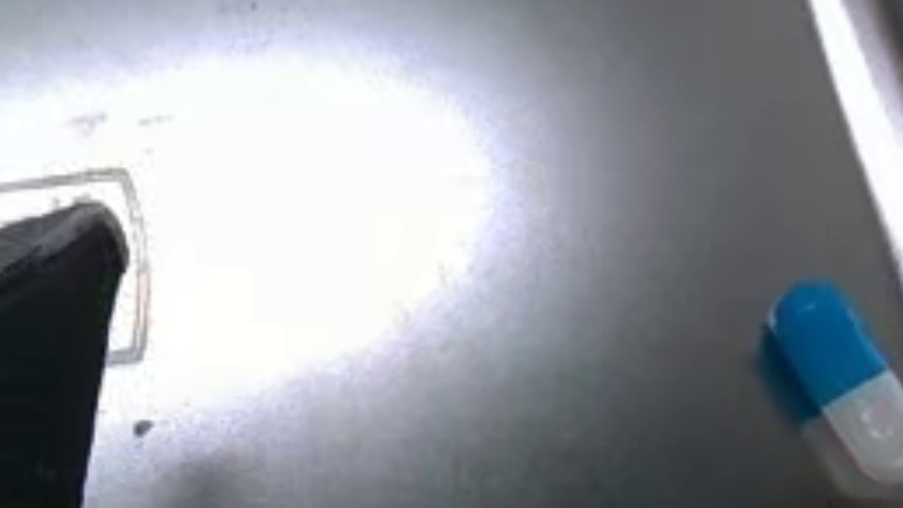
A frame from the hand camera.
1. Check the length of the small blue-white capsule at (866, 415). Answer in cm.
2.0 cm
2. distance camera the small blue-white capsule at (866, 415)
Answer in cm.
12.3 cm
